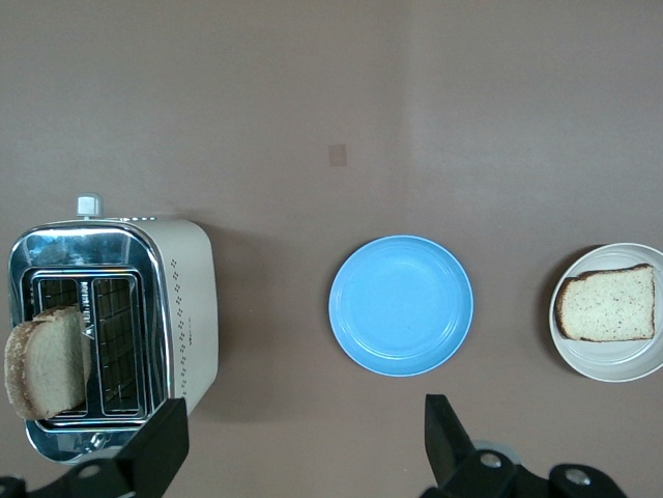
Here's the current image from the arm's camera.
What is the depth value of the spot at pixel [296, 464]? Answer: 23.5 in.
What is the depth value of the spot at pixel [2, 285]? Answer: 22.3 in.
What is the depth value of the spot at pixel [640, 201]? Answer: 22.1 in.
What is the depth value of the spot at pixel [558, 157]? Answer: 21.8 in.
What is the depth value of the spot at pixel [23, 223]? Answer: 22.0 in.
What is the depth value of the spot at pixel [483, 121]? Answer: 21.6 in.
